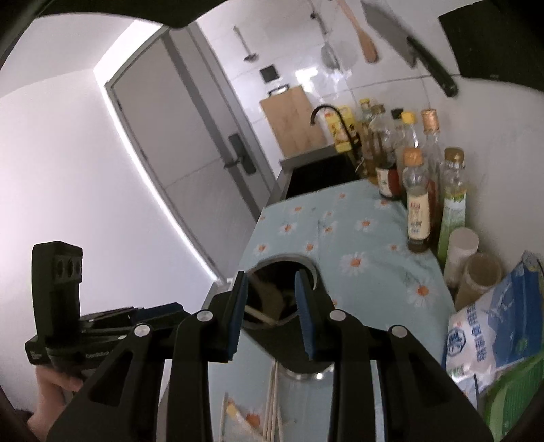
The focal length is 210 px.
- Does the spot at pixel (218, 181) lie farther from the camera than the spot at pixel (255, 130)?
- Yep.
- Does the spot at pixel (169, 139) lie farther from the camera than the spot at pixel (257, 242)?
- Yep.
- Does the spot at pixel (315, 150) lie farther from the camera than the spot at pixel (360, 207)?
- Yep.
- Find the distance between the spot at pixel (251, 116) and the camera. I need it in centimeters. Use a full sentence.
- The range from the camera to the spot at pixel (251, 116) is 107.4 cm.
- Determine the distance from the spot at pixel (315, 150) to the spot at pixel (360, 207). I need it in centimeters. Use a full sentence.
- The vector from the spot at pixel (315, 150) to the spot at pixel (360, 207) has a length of 65.6 cm.
